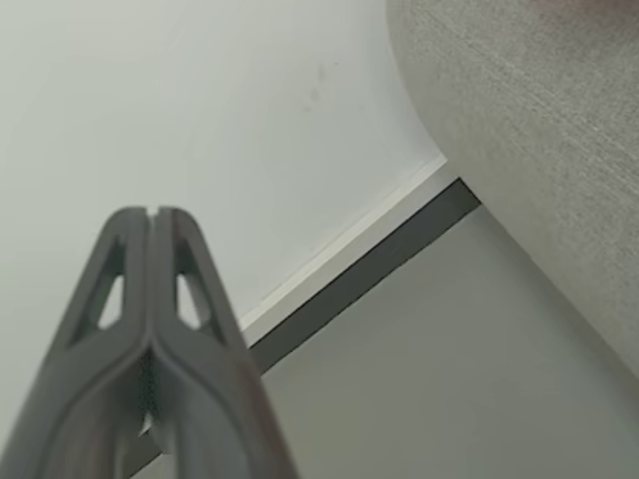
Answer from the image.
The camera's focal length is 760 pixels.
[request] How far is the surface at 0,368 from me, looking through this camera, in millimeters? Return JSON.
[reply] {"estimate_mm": 692}
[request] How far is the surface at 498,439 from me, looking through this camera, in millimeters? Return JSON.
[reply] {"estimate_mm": 617}
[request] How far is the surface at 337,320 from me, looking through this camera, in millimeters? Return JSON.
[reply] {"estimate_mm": 782}
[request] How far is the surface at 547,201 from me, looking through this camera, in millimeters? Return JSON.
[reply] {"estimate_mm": 319}
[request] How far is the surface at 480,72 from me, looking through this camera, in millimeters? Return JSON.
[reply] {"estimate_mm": 348}
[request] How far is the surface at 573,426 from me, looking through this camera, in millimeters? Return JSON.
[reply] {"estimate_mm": 588}
